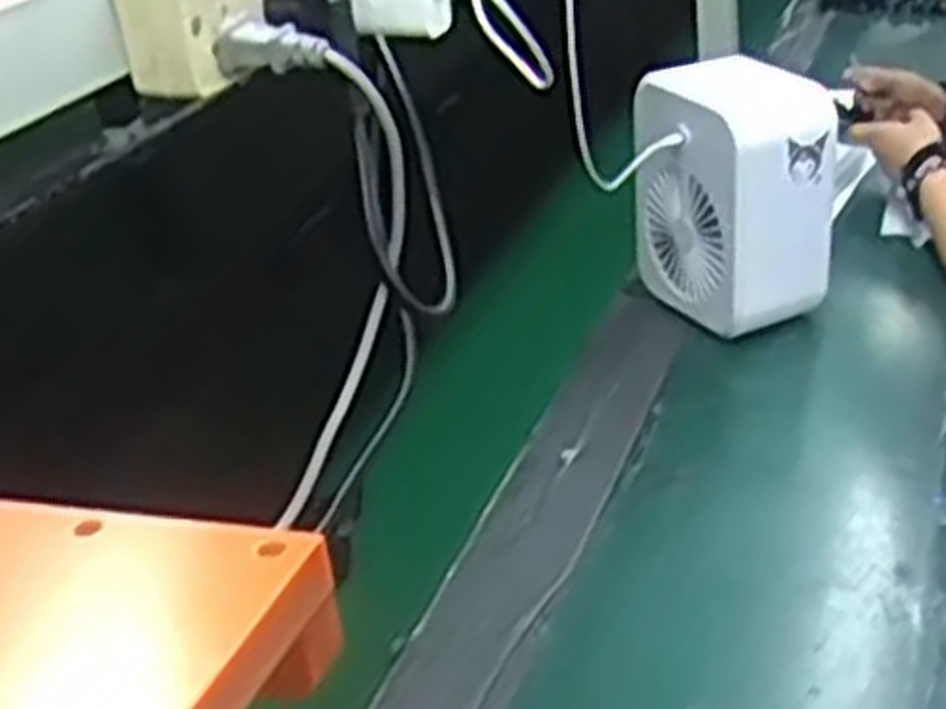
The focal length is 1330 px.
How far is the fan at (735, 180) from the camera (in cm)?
121.6
